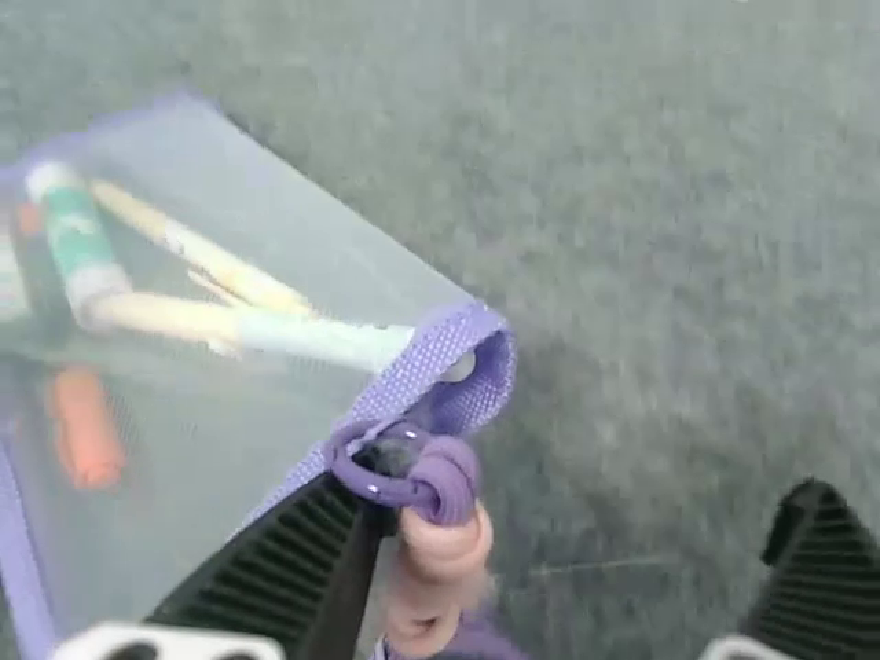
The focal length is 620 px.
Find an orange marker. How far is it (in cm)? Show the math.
Pixel: (83, 426)
Edge pixels: (68, 368), (100, 489)
Size in pixels = √((100 − 68)² + (489 − 368)²) = 125 px
Actual size ≈ 3.8 cm
Depth = focal length × actual size / size in pixels = 620 × 3.8 / 125 = 18.8 cm
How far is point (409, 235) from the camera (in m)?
0.26
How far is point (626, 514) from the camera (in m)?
0.20
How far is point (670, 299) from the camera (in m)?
0.25
